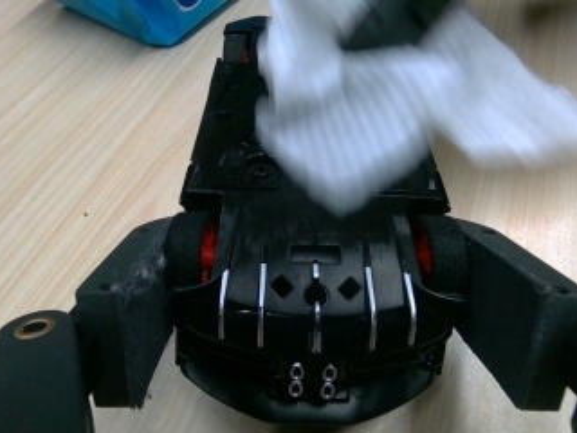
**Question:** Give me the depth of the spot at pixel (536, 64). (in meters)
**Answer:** 0.167

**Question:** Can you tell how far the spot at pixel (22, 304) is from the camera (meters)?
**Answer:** 0.132

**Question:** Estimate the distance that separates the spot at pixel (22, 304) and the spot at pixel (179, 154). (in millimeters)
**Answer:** 80

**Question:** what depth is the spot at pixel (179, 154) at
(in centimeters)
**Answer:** 16.3

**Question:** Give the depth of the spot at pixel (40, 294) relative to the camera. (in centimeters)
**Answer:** 13.3

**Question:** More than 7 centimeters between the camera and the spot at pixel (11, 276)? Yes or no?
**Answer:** yes

